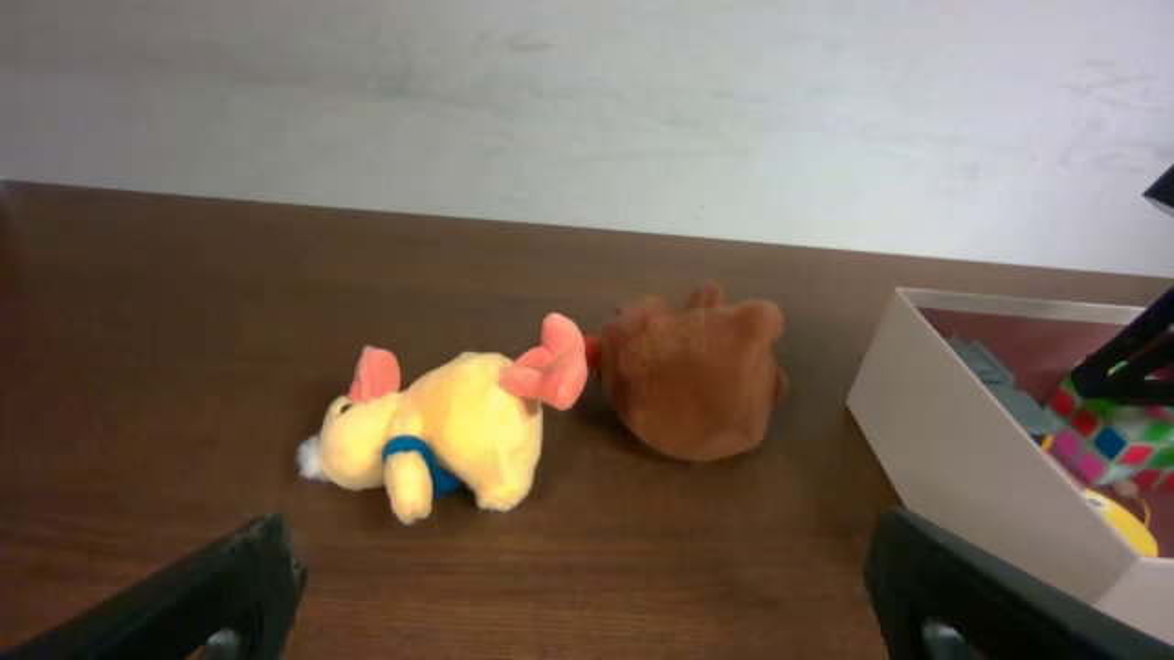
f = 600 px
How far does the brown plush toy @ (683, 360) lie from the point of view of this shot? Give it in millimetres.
About 328 mm
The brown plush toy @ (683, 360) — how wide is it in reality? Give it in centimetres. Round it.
About 10 cm
